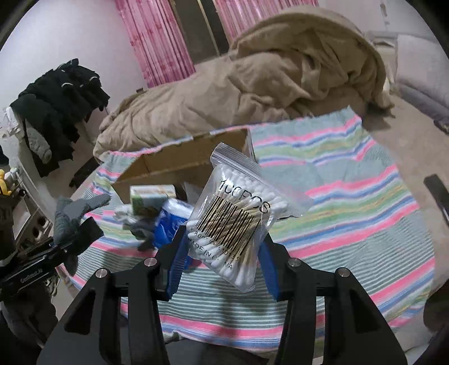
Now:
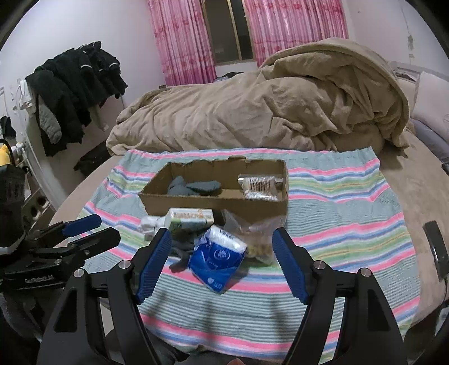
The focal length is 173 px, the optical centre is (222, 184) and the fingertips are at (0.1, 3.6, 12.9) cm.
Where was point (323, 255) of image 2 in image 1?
[304, 219]
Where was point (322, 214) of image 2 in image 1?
[300, 178]
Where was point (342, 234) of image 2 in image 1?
[325, 193]
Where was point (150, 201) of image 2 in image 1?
[121, 188]
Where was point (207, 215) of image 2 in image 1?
[169, 190]
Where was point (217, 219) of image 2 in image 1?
[179, 194]
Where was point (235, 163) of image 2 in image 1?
[200, 141]
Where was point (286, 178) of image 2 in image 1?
[250, 142]
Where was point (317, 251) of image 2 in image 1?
[296, 216]
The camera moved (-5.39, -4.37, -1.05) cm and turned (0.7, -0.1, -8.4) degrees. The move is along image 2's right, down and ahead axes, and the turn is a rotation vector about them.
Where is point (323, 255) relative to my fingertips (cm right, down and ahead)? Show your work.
Match in image 1: (304, 219)
Lens distortion: too large to triangulate
Depth by eye ≈ 20.7 cm
Right of the camera ≈ 14.9 cm
Down from the camera ≈ 10.5 cm
From the fingertips = (right, down, depth) - fingertips = (14.9, 10.5, 20.7) - (0.1, 3.6, 12.9) = (14.8, 6.9, 7.8) cm
Would closing now pinch that exact spot? no
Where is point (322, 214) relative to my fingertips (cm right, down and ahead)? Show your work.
Match in image 1: (300, 178)
Lens distortion: too large to triangulate
Depth by eye ≈ 26.9 cm
Right of the camera ≈ 17.9 cm
Down from the camera ≈ 5.4 cm
From the fingertips = (right, down, depth) - fingertips = (17.9, 5.4, 26.9) - (0.1, 3.6, 12.9) = (17.8, 1.8, 14.0) cm
Would closing now pinch that exact spot? no
